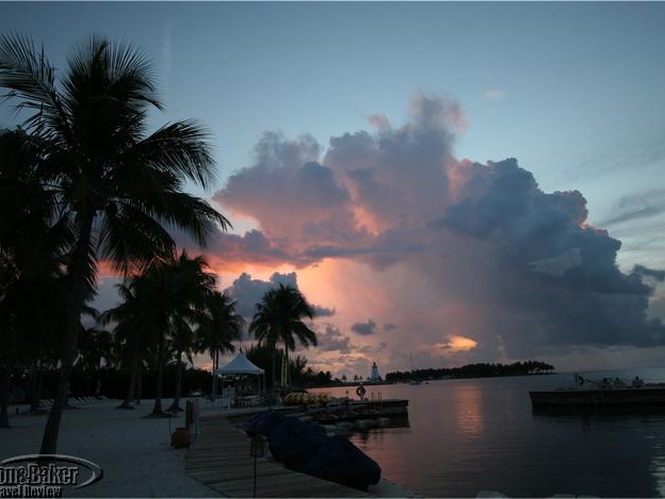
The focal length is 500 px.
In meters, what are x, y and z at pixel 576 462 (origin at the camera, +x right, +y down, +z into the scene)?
(11.74, 10.26, 24.20)

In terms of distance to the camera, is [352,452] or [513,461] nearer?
[352,452]

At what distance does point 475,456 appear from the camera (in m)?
25.7

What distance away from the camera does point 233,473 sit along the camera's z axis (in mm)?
12473

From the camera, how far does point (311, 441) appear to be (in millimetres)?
14864

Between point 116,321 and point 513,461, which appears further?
point 116,321

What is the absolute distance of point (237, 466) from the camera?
44.2 ft

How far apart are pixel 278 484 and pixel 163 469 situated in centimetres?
389

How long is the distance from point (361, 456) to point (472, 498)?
19.9 ft

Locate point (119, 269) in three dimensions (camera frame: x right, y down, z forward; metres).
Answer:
(-5.97, 0.56, 14.21)

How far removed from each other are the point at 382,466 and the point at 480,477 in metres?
4.72

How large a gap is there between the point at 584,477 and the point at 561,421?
1014 inches

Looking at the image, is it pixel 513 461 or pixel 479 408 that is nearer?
pixel 513 461

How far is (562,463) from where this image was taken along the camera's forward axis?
23.9 m

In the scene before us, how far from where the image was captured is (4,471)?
11.4 metres

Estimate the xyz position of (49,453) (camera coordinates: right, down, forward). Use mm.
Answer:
(-6558, 4733, 11735)

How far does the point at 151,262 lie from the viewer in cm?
1453

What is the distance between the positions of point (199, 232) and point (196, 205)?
75 centimetres

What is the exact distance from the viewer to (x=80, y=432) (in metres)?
23.7

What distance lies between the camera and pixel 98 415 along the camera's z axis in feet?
119

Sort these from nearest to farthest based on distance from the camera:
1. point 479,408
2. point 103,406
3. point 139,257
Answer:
point 139,257 → point 103,406 → point 479,408

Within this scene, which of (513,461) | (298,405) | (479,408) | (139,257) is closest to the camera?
(139,257)

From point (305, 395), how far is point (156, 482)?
30.6 metres
